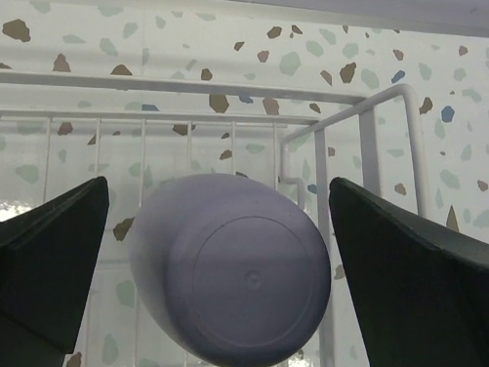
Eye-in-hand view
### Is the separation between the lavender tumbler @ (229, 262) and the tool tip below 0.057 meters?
Yes.

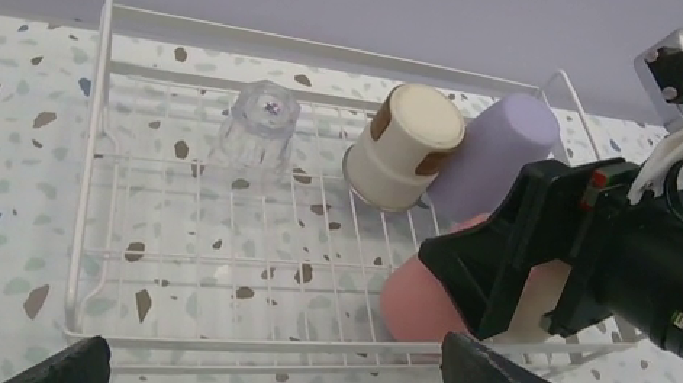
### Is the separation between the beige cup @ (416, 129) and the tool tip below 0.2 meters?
No.

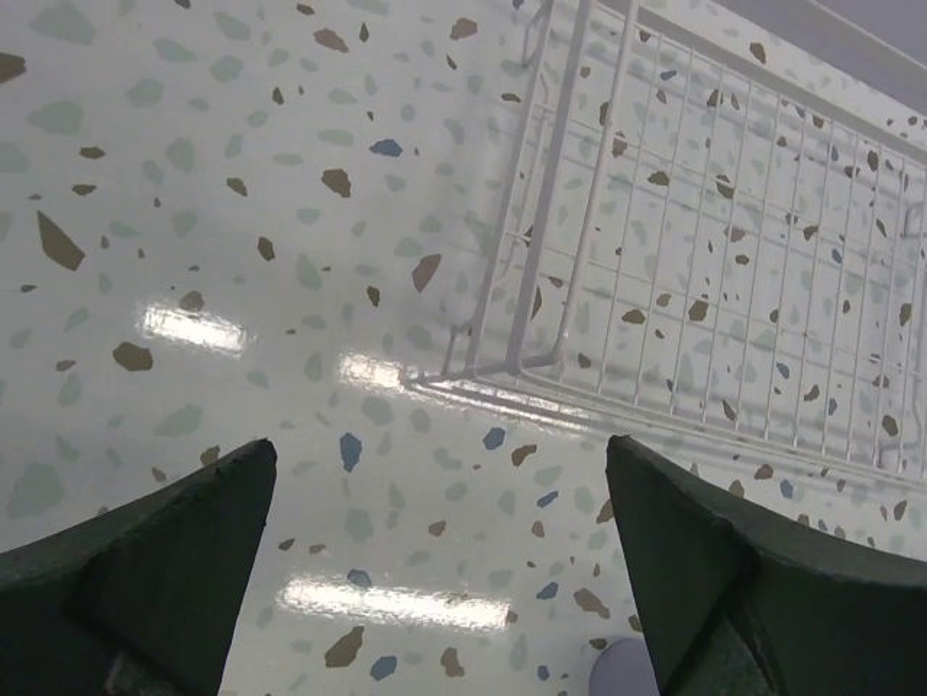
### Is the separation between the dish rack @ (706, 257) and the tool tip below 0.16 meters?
No.

